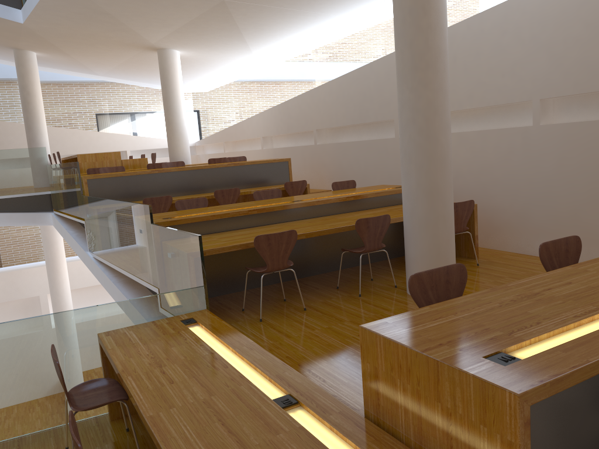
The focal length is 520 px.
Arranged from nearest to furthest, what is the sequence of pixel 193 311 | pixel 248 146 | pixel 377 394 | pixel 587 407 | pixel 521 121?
pixel 587 407 < pixel 377 394 < pixel 193 311 < pixel 521 121 < pixel 248 146

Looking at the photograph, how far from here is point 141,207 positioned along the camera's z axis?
189 inches

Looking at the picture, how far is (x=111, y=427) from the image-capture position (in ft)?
11.2

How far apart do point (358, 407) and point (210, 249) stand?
1.92 m

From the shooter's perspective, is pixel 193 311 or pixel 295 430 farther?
pixel 193 311

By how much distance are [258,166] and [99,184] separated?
7.85ft

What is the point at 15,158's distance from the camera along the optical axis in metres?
8.76

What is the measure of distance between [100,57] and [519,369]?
11.5m

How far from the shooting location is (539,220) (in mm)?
5466

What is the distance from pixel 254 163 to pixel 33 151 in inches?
155

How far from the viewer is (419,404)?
6.03ft

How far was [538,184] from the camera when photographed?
5418 mm

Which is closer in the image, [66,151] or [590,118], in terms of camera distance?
[590,118]

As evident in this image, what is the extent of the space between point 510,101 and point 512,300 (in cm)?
393

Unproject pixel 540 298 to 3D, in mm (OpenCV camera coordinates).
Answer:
(1052, 323, 2262)

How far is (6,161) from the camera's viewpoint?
871 centimetres

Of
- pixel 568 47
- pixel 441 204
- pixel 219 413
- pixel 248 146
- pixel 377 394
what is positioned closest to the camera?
pixel 377 394

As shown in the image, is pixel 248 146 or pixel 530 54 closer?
pixel 530 54

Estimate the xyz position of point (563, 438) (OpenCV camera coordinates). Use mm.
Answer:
(808, 656, 1591)

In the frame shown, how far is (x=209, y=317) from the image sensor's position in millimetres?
3597

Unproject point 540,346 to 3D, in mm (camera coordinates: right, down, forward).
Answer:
(843, 427, 1816)

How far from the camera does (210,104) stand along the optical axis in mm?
13713

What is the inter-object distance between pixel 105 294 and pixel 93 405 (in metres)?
12.3
